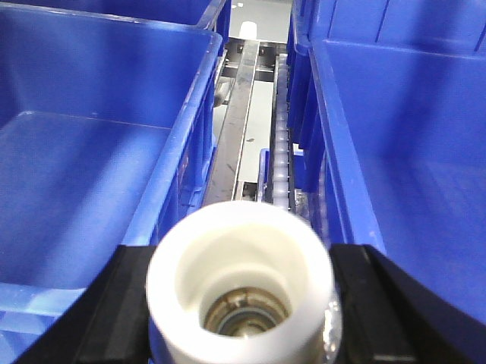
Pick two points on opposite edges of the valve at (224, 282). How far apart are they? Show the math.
Actual span ~ 4.3 cm
Endpoints: (146, 282), (333, 282)
Span in pixels = 333 - 146 = 187 px
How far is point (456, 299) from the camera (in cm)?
40.8
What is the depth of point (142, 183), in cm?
50.1
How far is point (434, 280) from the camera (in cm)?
42.6
